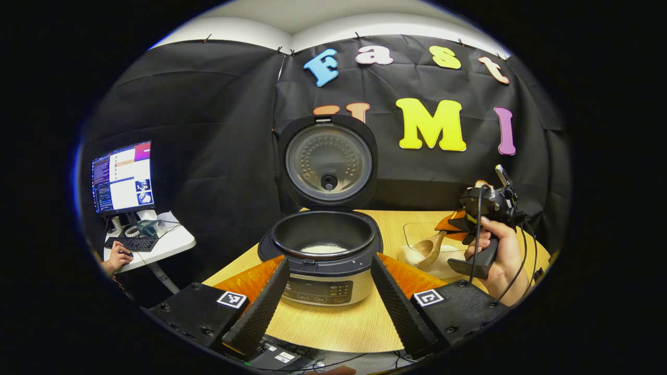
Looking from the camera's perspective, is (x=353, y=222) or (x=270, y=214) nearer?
(x=353, y=222)

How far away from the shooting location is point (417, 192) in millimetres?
729

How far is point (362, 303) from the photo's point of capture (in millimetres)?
244

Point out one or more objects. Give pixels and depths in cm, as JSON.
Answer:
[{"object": "open rice cooker", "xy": [323, 245], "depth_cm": 39.0}]

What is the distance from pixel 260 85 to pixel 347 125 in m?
0.908

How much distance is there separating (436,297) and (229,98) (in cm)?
106.8

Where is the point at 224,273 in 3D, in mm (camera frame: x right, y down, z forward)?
(-267, 236, 295)

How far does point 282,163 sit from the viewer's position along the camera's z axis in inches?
14.90

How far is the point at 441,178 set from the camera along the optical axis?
0.659 metres

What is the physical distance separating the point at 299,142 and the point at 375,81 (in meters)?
0.704

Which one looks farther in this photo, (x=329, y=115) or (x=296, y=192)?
(x=296, y=192)

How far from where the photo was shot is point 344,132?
319 millimetres

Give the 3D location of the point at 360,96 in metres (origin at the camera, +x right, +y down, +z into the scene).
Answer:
(0.152, -0.570, 0.750)

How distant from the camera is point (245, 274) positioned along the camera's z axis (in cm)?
9.6

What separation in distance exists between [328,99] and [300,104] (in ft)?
0.584

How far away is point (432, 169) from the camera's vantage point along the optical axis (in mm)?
667

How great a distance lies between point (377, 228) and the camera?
313 millimetres
